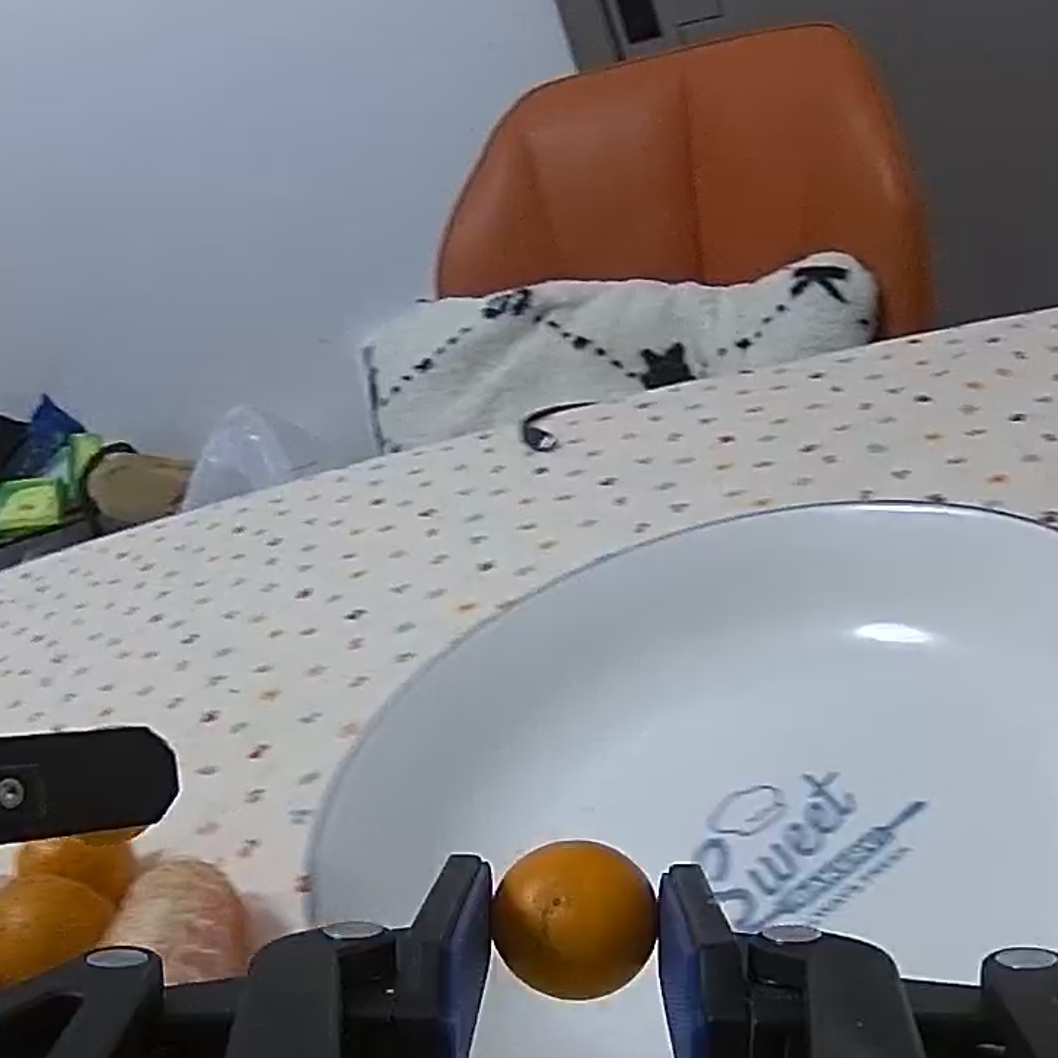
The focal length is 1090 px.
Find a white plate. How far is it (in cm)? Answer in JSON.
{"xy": [975, 716], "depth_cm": 25.9}
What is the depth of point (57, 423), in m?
1.89
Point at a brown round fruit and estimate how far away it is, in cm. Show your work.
Location: (570, 907)
Edges: (573, 841), (573, 998)
Apparent size = 998 - 841 = 157 px
Actual size ≈ 1.9 cm
Distance from the camera = focal length * actual size / apparent size = 1090 * 1.9 / 157 = 13.2 cm
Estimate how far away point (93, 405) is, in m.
1.93
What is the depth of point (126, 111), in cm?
163.2
